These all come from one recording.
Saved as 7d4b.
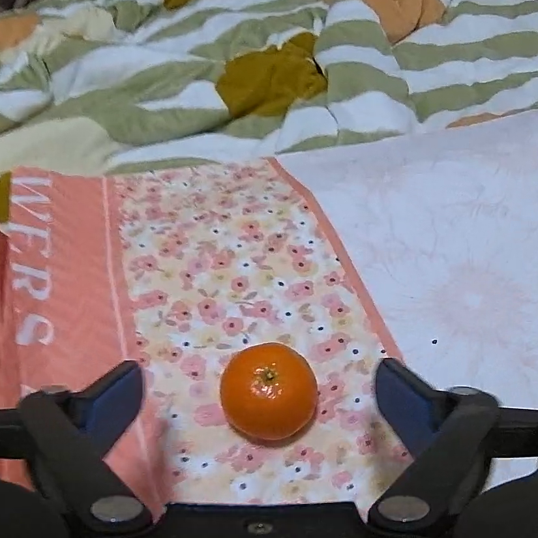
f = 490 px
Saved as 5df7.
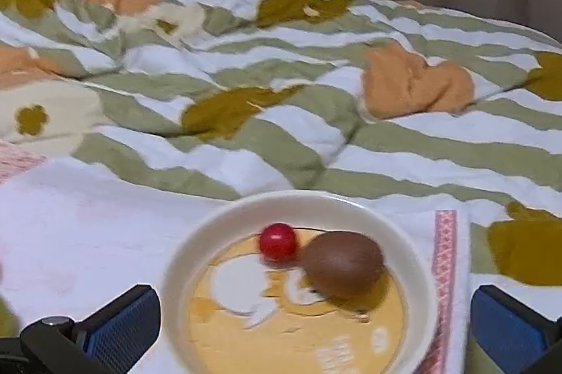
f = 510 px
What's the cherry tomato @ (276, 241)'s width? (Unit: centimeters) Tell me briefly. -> 3.2 centimeters, roughly.
